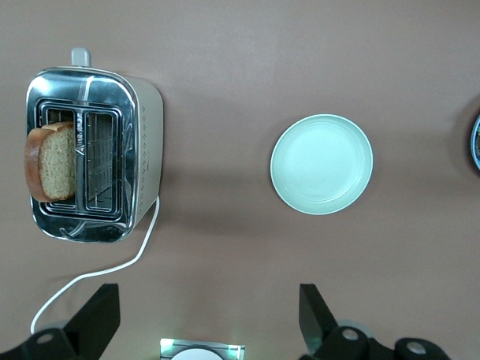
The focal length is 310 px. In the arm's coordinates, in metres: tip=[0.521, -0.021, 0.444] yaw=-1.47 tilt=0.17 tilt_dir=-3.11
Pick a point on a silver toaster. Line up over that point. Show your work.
Silver toaster: pixel (114, 109)
Spot straight below the gripper: (227, 147)
Gap right in the picture ~ -0.146 m
Gap up in the picture ~ 0.085 m
Picture right, in the arm's axes = (cos(yaw), sin(yaw)) = (cos(-1.47), sin(-1.47)) = (0.101, -0.995)
Picture up, in the arm's axes = (-sin(yaw), cos(yaw)) = (0.995, 0.101)
Move = gap right * picture right + gap up * picture up = -0.146 * (0.101, -0.995) + 0.085 * (0.995, 0.101) = (0.070, 0.154) m
Goal = tip + move = (0.521, -0.021) + (0.070, 0.154) = (0.591, 0.133) m
Distance to move = sqrt(0.070**2 + 0.154**2) = 0.169 m
Lined up before the move (within 0.02 m)? 0.169 >= 0.02, so no
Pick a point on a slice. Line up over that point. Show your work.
Slice: pixel (50, 149)
Spot straight below the gripper: (227, 147)
Gap right in the picture ~ -0.225 m
Gap up in the picture ~ 0.038 m
Picture right, in the arm's axes = (cos(yaw), sin(yaw)) = (cos(-1.47), sin(-1.47)) = (0.101, -0.995)
Picture up, in the arm's axes = (-sin(yaw), cos(yaw)) = (0.995, 0.101)
Move = gap right * picture right + gap up * picture up = -0.225 * (0.101, -0.995) + 0.038 * (0.995, 0.101) = (0.015, 0.228) m
Goal = tip + move = (0.521, -0.021) + (0.015, 0.228) = (0.536, 0.207) m
Distance to move = sqrt(0.015**2 + 0.228**2) = 0.228 m
Lined up before the move (within 0.02 m)? 0.228 >= 0.02, so no
